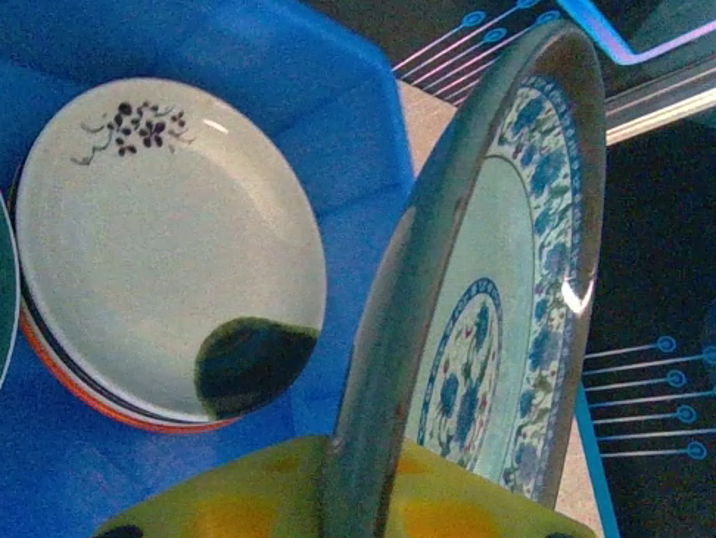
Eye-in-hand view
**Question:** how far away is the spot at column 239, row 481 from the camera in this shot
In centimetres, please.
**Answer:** 7.4 centimetres

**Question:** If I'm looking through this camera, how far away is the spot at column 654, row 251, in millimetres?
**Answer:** 636 millimetres

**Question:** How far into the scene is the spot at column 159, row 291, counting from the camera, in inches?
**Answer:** 9.8 inches

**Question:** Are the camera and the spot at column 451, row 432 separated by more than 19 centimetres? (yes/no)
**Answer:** no

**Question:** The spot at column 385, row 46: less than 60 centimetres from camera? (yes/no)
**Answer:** yes

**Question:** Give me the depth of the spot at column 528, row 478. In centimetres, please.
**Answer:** 17.7 centimetres

